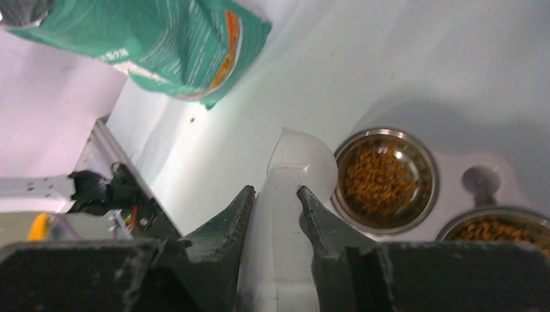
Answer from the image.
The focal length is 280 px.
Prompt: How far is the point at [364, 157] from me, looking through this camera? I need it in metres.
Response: About 0.383 metres.

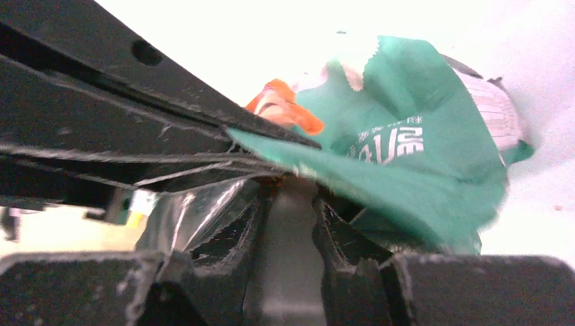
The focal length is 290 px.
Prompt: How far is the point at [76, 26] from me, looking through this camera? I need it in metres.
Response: About 0.077 metres.

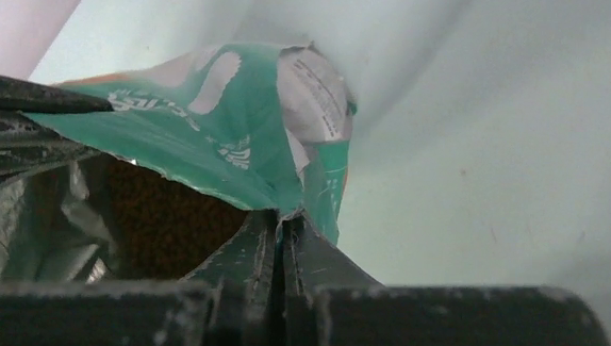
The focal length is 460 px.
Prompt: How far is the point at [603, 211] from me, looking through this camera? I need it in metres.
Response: About 0.388 metres.

